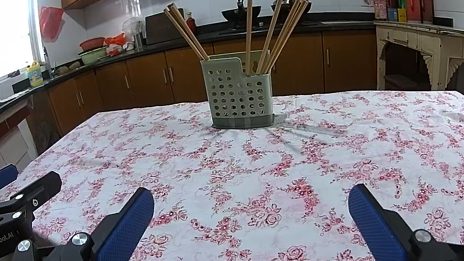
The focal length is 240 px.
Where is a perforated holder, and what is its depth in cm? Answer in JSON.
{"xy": [240, 101], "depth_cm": 45.4}
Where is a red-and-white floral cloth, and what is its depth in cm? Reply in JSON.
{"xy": [251, 238], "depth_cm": 22.8}
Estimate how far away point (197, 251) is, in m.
0.215
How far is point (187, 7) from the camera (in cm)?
200.7
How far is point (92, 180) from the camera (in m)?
0.343
